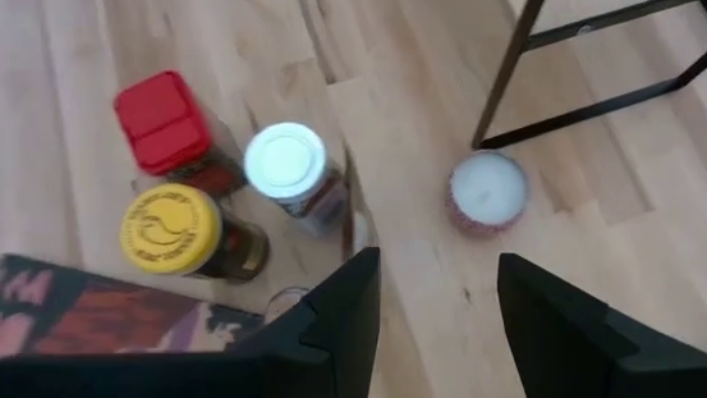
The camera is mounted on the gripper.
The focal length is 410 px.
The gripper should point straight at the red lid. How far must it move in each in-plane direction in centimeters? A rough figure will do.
16 centimetres left; 1 centimetre up.

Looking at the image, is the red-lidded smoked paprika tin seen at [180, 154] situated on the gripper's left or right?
Left.

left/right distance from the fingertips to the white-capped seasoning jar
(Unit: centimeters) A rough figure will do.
7 centimetres left.

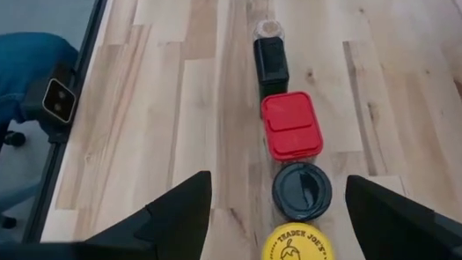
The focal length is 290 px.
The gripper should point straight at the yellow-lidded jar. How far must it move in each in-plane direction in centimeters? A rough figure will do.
2 centimetres right; 8 centimetres down.

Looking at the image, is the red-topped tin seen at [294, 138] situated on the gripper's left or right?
Right.

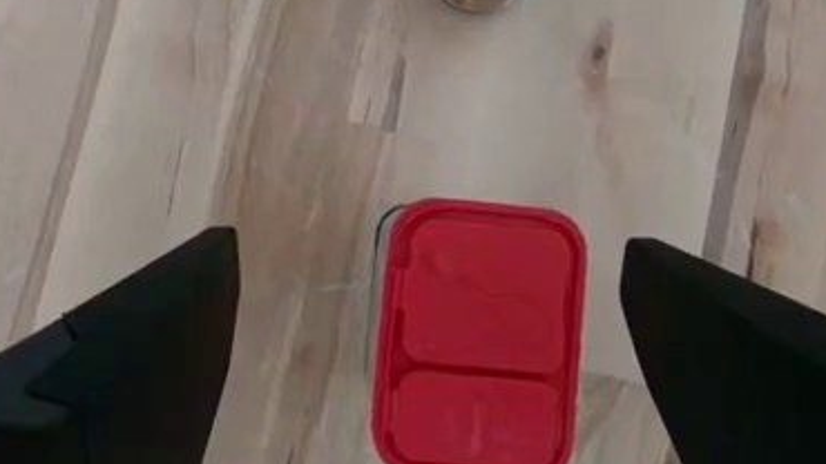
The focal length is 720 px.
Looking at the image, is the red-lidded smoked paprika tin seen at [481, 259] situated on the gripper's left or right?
Right.

